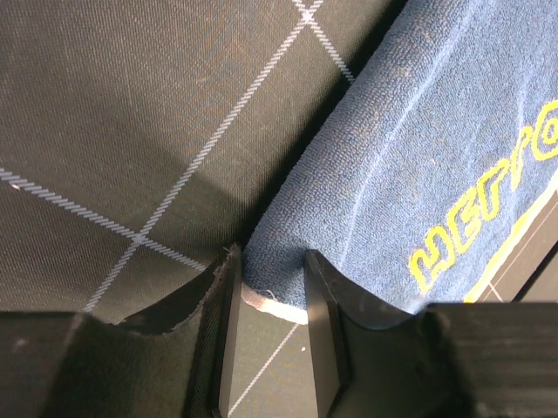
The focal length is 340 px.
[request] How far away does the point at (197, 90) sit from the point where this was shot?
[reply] approx. 117 mm
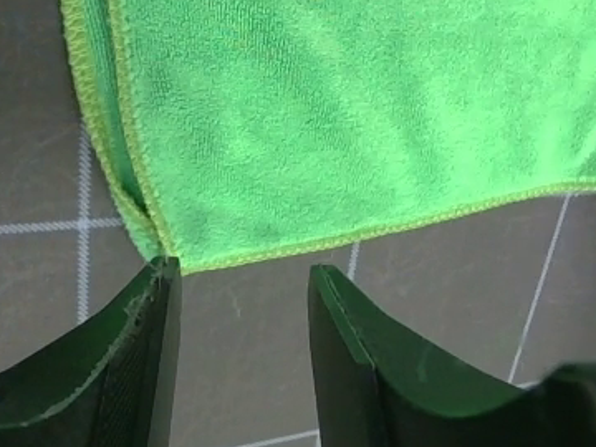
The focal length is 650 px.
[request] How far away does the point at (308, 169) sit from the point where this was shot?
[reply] approx. 227 mm
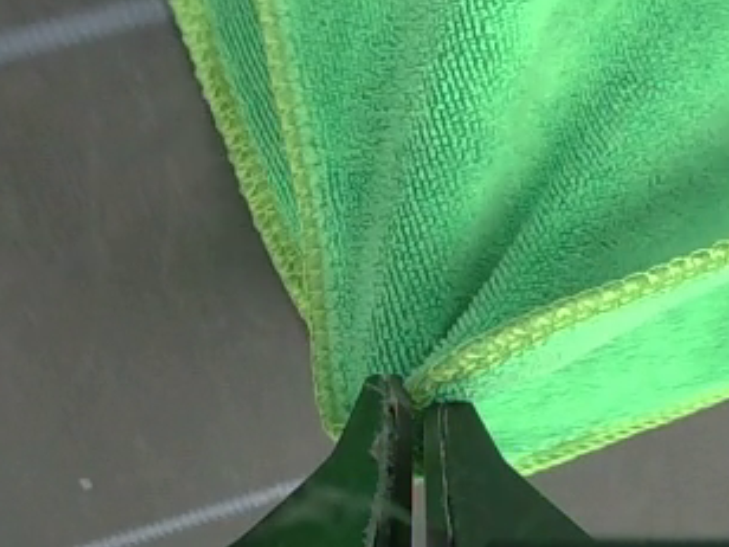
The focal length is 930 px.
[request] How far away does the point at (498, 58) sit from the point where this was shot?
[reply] approx. 166 mm
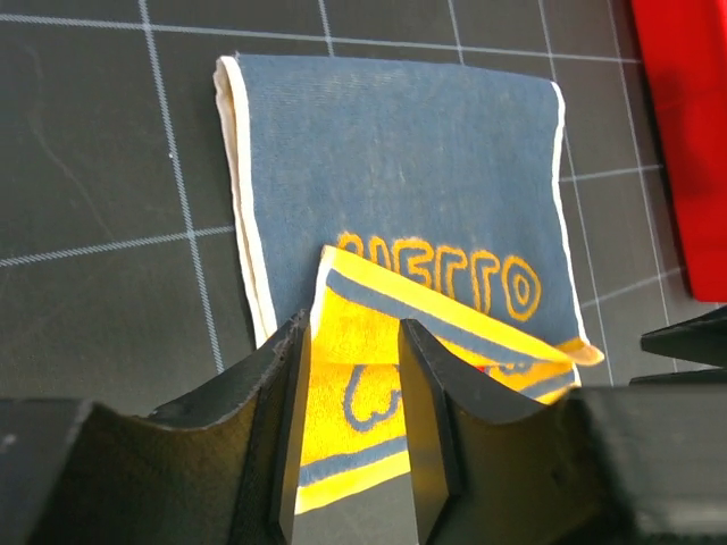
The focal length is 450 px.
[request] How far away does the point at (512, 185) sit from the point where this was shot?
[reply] approx. 345 mm
